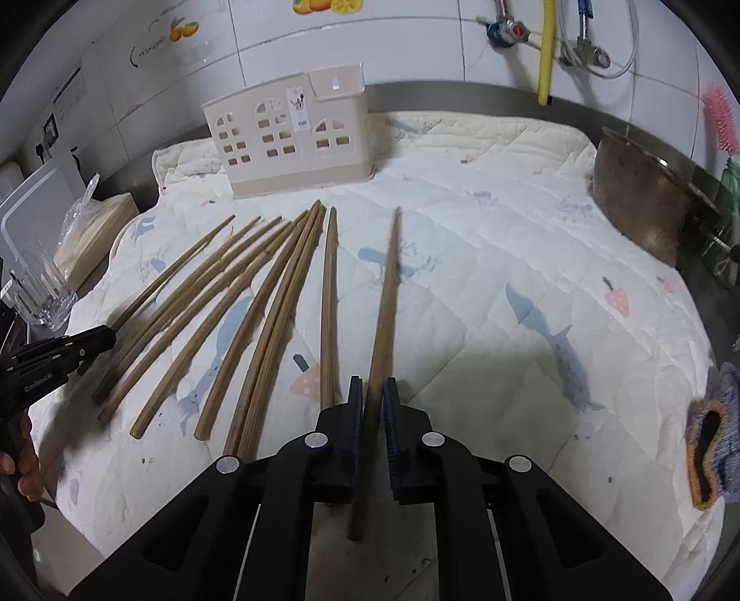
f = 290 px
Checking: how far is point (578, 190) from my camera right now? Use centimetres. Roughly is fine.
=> Roughly 26 cm.
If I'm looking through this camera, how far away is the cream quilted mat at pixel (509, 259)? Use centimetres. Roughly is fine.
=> Roughly 19 cm.
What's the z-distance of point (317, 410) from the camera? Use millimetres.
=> Roughly 130 mm.
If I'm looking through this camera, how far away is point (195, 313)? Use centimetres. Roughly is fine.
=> Roughly 19 cm.
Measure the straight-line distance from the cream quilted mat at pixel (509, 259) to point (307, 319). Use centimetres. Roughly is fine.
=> Roughly 15 cm.
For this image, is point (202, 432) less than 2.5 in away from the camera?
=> Nope.
